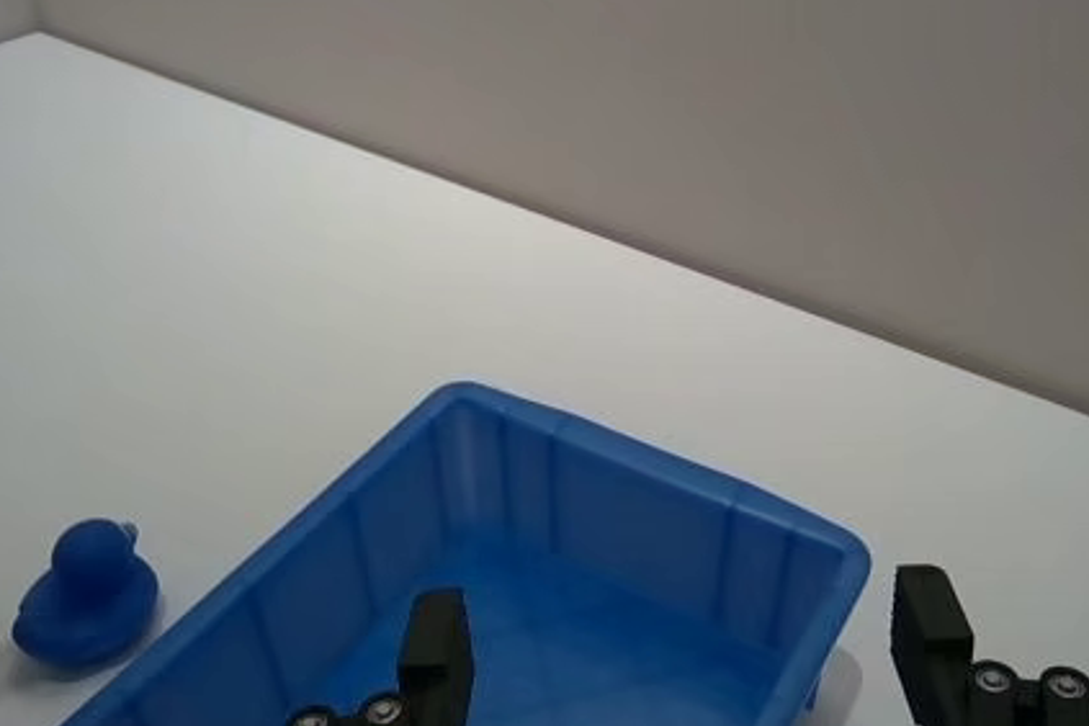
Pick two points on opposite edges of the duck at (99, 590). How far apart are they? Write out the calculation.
True span ≈ 5.6 cm
Edges: (51, 671), (135, 530)
Span in the image = √((135 − 51)² + (671 − 530)²) = 164 px
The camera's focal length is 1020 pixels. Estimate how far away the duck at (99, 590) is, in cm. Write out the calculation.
Distance from the camera = focal length × true span ÷ span in the image = 1020 × 5.6 ÷ 164 = 34.8 cm
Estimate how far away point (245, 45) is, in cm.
71.2
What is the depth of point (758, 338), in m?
0.549
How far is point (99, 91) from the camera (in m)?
0.739
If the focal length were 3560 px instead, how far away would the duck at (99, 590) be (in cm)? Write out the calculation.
Distance from the camera = focal length × true span ÷ span in the image = 3560 × 5.6 ÷ 164 = 121.6 cm
